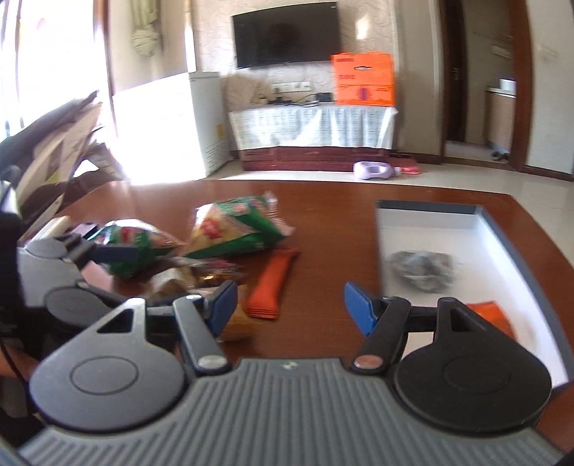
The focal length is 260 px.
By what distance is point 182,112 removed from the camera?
1.795 meters

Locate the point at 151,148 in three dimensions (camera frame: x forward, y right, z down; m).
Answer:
(2.016, -1.190, -0.610)

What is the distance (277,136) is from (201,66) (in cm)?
117.3

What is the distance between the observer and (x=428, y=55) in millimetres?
1686

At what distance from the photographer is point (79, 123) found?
89.4 centimetres

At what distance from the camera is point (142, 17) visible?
175.3 cm

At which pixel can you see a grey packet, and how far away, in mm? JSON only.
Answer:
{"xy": [423, 269], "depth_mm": 248}

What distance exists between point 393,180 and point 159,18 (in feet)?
9.128

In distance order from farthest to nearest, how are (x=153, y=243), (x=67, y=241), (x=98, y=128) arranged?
(x=98, y=128) > (x=153, y=243) > (x=67, y=241)

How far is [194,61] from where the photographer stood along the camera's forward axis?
7.050 feet

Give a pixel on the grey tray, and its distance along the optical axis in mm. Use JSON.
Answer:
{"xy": [466, 257], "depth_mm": 297}

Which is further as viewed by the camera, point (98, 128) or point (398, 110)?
point (398, 110)

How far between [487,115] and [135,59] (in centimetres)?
421.8

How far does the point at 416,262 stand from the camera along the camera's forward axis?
25.3 cm

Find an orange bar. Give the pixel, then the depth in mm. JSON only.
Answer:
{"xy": [273, 287], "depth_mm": 280}

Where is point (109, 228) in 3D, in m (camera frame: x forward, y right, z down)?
(0.297, -0.242, 0.011)

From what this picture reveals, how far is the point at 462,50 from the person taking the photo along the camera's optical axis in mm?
2400

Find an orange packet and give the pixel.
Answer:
[492,315]

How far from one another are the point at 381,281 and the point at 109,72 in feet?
8.699

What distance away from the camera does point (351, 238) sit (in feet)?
1.223

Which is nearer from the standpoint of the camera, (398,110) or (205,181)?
(205,181)
